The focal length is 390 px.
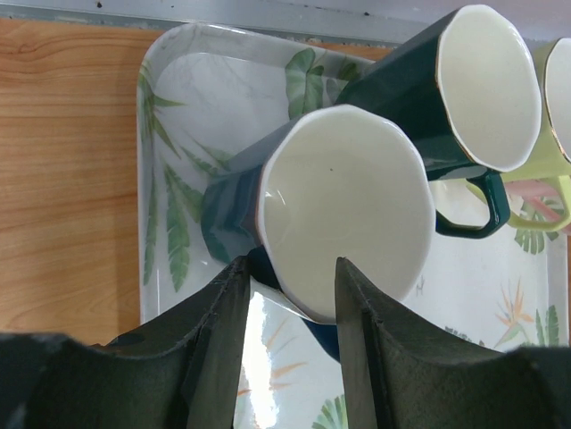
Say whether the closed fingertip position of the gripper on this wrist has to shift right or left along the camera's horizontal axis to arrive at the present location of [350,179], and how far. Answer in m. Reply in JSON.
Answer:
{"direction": "right", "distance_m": 0.026}

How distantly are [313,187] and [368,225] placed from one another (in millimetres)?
30

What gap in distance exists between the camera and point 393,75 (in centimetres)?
19.5

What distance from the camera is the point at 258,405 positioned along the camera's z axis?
0.248 meters

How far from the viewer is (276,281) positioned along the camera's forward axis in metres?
0.127

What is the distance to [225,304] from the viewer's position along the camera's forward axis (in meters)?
0.098

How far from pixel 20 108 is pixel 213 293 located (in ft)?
0.535

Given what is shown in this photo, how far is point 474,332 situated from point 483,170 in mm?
226

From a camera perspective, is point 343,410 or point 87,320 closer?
point 87,320

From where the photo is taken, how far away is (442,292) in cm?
33.1

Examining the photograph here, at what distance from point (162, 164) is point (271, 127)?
0.075 metres

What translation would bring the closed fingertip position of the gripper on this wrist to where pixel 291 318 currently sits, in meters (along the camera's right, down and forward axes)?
(0.002, 0.051, 0.110)

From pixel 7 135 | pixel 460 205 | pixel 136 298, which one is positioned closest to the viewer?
pixel 7 135

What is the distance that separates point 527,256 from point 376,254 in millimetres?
324

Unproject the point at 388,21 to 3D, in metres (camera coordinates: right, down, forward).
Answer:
(0.091, -0.171, 0.338)

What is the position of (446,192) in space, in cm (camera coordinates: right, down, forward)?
(14.2, -1.9, 33.6)

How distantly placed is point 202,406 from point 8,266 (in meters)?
0.170

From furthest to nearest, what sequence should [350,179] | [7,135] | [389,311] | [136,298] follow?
[136,298], [7,135], [350,179], [389,311]

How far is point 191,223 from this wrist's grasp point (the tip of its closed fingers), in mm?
99

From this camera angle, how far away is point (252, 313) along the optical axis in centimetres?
24.6

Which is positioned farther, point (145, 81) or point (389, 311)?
point (145, 81)

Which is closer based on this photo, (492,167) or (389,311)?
(389,311)

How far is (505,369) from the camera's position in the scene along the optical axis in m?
0.035

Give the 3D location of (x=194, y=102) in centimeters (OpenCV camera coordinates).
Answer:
(-5.4, -6.7, 23.2)

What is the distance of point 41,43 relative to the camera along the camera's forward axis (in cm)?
19.9

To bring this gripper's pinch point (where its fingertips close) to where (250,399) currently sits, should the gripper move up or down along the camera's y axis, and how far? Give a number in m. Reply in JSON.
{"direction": "down", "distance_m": 0.099}

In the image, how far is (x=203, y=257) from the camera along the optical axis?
0.762 feet
